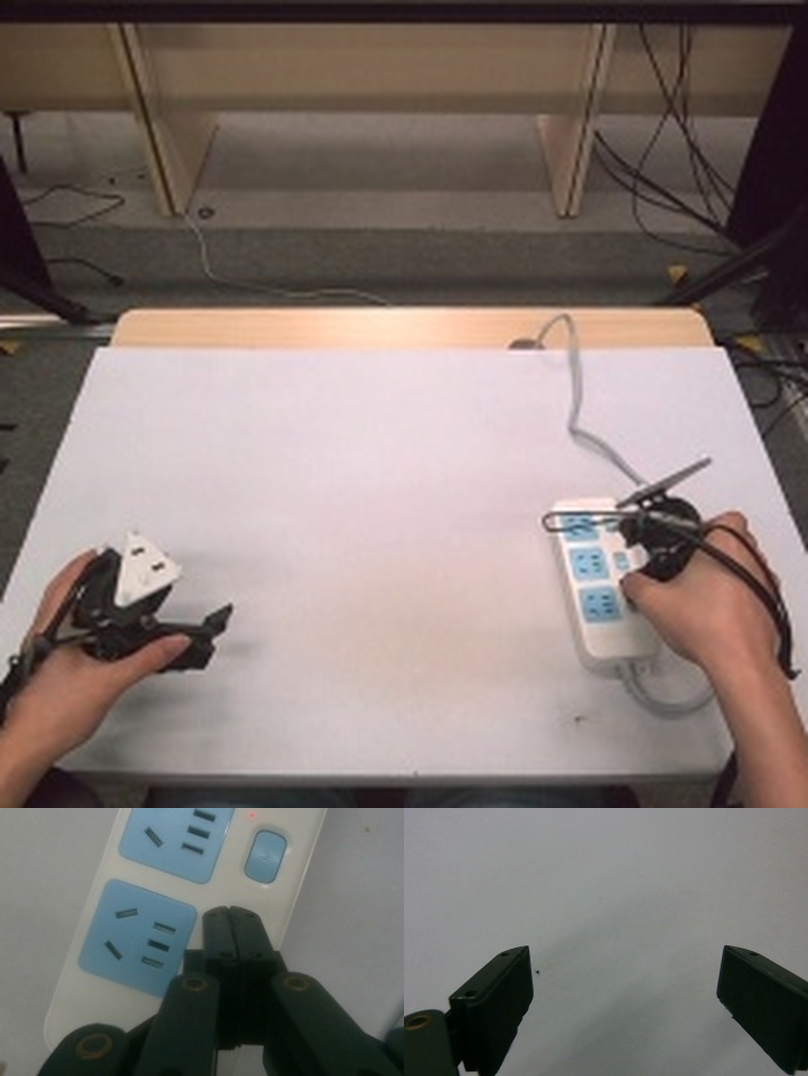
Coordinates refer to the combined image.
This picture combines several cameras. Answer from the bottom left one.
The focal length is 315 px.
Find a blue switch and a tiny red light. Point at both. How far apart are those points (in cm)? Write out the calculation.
Blue switch: at (266, 856), depth ≈ 11.0 cm
Tiny red light: at (253, 814), depth ≈ 11.0 cm
Offset across the image ≈ 1.6 cm
Depth offset = 11.0 - 11.0 = 0.0 cm
Distance = √(offset across the image² + depth offset²) = √(1.6² + 0.0²) = 1.6 cm
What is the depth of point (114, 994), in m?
0.109
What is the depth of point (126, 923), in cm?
11.0
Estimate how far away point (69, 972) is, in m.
0.109
